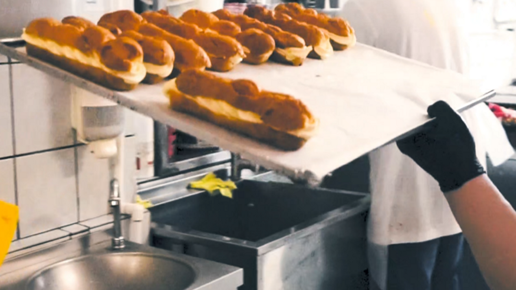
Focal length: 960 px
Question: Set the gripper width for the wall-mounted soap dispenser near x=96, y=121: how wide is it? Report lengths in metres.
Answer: 0.12 m

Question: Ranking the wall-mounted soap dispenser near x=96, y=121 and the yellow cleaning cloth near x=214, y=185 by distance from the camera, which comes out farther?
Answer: the yellow cleaning cloth

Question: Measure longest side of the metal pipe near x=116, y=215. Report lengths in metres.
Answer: 0.17 m

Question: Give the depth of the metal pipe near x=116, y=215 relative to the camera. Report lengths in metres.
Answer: 2.31 m

